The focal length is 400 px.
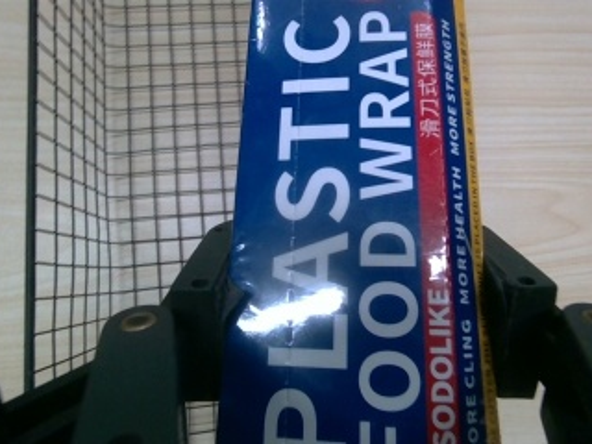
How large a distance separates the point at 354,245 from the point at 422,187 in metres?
0.018

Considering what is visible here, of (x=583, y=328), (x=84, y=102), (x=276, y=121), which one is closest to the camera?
(x=583, y=328)

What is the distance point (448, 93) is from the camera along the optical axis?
0.084 metres

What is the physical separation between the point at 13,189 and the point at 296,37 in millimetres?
209

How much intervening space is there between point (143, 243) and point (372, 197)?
0.177 meters

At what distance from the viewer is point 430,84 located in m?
0.085

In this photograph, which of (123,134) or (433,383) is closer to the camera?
(433,383)

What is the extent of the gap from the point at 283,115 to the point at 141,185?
165 millimetres

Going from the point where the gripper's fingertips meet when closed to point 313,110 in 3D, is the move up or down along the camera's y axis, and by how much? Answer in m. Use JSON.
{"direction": "up", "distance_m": 0.032}

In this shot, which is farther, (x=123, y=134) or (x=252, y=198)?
(x=123, y=134)

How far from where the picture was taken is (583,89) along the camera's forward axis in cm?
25.9

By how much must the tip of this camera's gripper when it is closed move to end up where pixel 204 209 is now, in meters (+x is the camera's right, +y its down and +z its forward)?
(-0.065, -0.014, 0.117)

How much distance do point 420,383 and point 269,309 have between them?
30mm

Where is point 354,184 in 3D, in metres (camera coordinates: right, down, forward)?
(0.012, -0.008, 0.081)

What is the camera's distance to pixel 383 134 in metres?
0.083

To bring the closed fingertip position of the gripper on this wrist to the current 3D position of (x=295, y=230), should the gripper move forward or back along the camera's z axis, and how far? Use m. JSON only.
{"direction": "back", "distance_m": 0.033}

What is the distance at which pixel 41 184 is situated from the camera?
22.8cm

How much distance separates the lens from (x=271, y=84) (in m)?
0.089

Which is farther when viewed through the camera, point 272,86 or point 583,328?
point 272,86

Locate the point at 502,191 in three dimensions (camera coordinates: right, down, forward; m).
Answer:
(0.128, -0.019, 0.244)

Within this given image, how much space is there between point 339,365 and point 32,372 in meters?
0.126

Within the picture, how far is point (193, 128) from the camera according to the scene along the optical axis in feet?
0.776

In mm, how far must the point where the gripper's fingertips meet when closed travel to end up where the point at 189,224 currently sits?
136

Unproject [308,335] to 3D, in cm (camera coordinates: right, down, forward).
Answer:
(0.2, 2.1, 7.5)

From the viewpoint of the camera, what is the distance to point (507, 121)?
0.252 metres

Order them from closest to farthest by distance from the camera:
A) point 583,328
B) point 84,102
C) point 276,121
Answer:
point 583,328 < point 276,121 < point 84,102

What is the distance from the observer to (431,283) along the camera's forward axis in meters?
0.074
